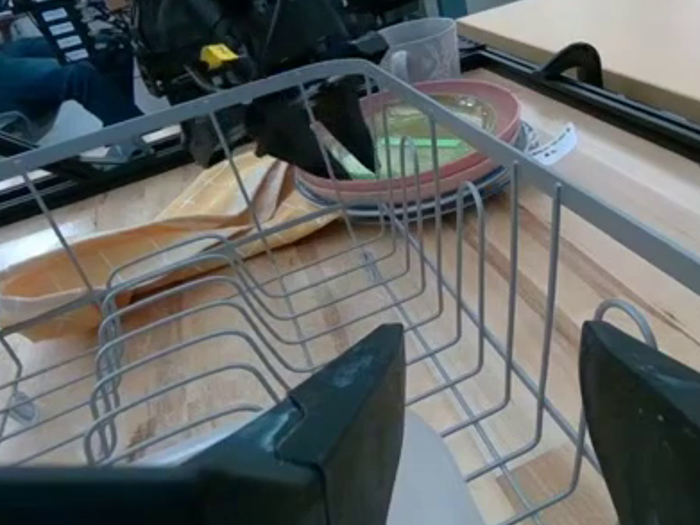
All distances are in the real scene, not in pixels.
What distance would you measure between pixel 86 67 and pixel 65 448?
228.4cm

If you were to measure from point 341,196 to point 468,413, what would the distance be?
8.60 inches

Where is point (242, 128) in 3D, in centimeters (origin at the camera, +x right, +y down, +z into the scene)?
(-7.5, -9.7, 43.0)

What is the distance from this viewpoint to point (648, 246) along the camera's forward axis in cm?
14.0

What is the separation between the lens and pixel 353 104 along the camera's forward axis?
462 mm

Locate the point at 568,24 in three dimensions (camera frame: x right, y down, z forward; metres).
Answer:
(0.342, -0.374, 0.859)

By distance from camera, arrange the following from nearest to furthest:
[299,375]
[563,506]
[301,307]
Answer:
1. [563,506]
2. [299,375]
3. [301,307]

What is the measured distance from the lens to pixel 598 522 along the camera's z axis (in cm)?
22.6

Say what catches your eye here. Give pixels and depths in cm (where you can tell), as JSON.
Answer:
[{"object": "wire rack", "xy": [405, 276]}, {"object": "yellow cloth", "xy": [119, 258], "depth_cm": 46.6}, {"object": "green bowl", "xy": [412, 120]}, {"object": "grey mug", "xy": [425, 47], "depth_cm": 61.8}]

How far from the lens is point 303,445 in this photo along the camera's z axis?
0.064 meters

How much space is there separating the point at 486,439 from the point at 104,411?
0.249m

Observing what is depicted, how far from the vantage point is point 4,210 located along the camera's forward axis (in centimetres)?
74.0

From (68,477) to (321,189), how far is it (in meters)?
0.445

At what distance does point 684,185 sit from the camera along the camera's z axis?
15.98 inches

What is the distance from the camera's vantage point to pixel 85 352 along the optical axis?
46.0 centimetres

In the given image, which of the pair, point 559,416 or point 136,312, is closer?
point 559,416

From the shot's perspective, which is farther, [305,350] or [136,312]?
[136,312]

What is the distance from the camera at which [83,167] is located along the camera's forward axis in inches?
28.90
